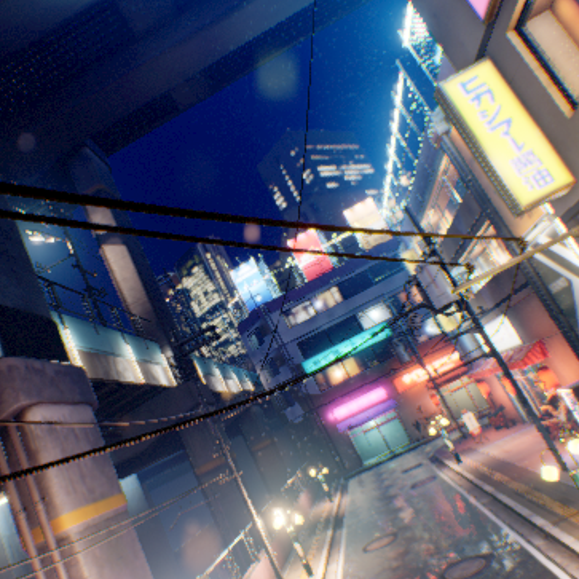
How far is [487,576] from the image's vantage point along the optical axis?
11.8m

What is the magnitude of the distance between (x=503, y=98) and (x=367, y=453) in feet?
130

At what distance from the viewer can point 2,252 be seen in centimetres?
1453

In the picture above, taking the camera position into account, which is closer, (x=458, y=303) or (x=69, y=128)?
(x=458, y=303)

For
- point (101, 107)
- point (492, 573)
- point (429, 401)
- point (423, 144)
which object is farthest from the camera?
point (429, 401)

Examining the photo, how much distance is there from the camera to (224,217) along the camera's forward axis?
8.13 ft

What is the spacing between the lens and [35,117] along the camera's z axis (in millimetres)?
26477

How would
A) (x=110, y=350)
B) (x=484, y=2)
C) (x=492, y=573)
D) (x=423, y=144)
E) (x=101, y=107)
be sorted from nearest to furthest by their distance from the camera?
(x=484, y=2) < (x=492, y=573) < (x=110, y=350) < (x=423, y=144) < (x=101, y=107)

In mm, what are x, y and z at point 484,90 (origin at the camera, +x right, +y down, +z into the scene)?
(3084, -3187, 8903)

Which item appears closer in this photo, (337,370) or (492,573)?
(492,573)

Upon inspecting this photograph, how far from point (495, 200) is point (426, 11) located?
8.75m

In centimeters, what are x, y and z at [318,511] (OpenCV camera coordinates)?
(156, 1306, 2938)

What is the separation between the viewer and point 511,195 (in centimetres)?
846

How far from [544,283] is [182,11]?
70.8 ft

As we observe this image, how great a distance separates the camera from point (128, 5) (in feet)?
79.9

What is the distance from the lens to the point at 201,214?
2348 mm

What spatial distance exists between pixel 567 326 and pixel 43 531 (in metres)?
16.1

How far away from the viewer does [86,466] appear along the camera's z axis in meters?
13.0

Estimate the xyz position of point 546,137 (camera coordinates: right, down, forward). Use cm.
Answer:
(391, -230, 855)

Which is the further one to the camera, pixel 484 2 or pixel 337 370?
pixel 337 370

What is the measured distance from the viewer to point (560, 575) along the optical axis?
10437 millimetres

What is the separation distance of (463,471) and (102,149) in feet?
92.3

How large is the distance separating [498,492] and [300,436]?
28.1 meters
